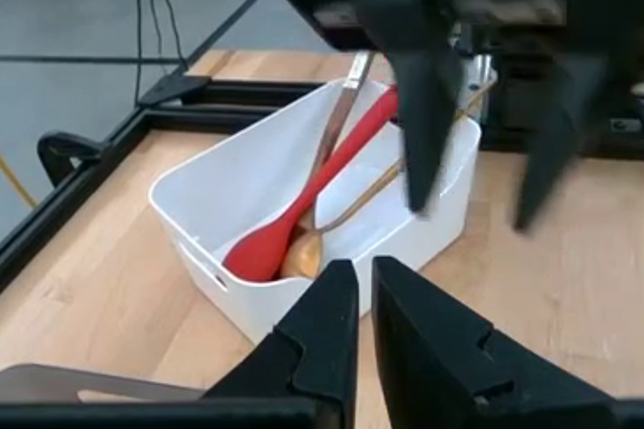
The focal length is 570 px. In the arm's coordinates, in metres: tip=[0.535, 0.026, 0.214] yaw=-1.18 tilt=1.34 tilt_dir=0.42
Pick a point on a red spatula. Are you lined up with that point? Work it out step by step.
Red spatula: pixel (261, 250)
Going straight down, the gripper lands: below the image
Gap right in the image ≈ -0.062 m
Gap up in the image ≈ 0.209 m
Image right, in the arm's axes = (cos(yaw), sin(yaw)) = (cos(-1.18), sin(-1.18)) = (0.381, -0.925)
Image up, in the arm's axes = (-sin(yaw), cos(yaw)) = (0.925, 0.381)
Move = gap right * image right + gap up * image up = -0.062 * (0.381, -0.925) + 0.209 * (0.925, 0.381) = (0.170, 0.137) m
Target = tip + move = (0.535, 0.026) + (0.170, 0.137) = (0.705, 0.163) m
Distance to move = sqrt(0.170^2 + 0.137^2) = 0.218 m
Lined up (within 0.02 m)? 0.218 >= 0.02, so no
